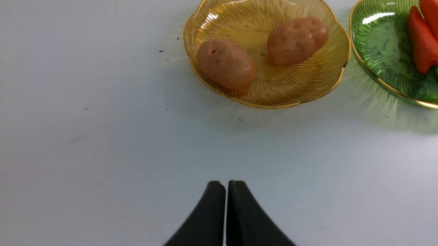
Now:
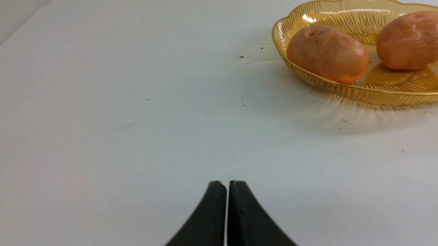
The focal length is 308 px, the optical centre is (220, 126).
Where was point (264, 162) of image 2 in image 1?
[184, 163]
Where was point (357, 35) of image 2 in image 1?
[257, 19]
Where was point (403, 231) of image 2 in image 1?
[265, 203]
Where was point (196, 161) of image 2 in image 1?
[135, 167]
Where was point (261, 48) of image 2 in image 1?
[177, 38]
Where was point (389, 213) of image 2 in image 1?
[259, 192]
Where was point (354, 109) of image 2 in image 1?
[247, 107]
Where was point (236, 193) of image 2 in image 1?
on the gripper
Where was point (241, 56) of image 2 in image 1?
[161, 51]
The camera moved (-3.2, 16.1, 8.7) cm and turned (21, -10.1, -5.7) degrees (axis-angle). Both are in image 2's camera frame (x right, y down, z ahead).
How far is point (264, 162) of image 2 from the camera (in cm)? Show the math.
Same point in image 1: (184, 163)
Lens distortion: small
With the camera's turn undone = (184, 163) rotated by (-21, 10.1, 5.7) degrees = (228, 287)
Disparity in y = 287 - 162 = 125 px
Pixels from centre = 287 - 126 = 161 px
Depth = (focal length · move down - pixels from centre · move ahead) / disparity = (308 · 16.1 - 161 · 8.7) / 125 = (4958.8 - 1400.7) / 125 = 3558.1 / 125 = 28.5 cm
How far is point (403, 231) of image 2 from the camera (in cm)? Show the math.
Same point in image 1: (265, 203)
Lens distortion: small
With the camera's turn undone = (265, 203) rotated by (-21, 10.1, 5.7) degrees = (321, 358)
Disparity in y = 358 - 231 = 127 px
Pixels from centre = 358 - 126 = 232 px
Depth = (focal length · move down - pixels from centre · move ahead) / disparity = (308 · 16.1 - 232 · 8.7) / 127 = (4958.8 - 2018.4) / 127 = 2940.4 / 127 = 23.2 cm
